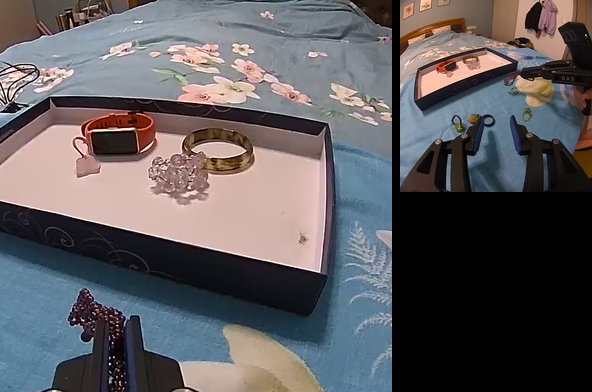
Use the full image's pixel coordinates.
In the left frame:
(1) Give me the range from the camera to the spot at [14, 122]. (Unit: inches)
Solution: ~12.9 inches
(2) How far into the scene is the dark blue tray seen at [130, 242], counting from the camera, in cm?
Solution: ~19.0 centimetres
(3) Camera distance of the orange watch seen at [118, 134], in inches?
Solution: ~11.9 inches
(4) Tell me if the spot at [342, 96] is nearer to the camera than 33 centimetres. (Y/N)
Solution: N
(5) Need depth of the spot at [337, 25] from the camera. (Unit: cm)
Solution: ~144.4 centimetres
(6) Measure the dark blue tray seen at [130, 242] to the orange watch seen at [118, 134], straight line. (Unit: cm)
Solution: ~14.0 centimetres
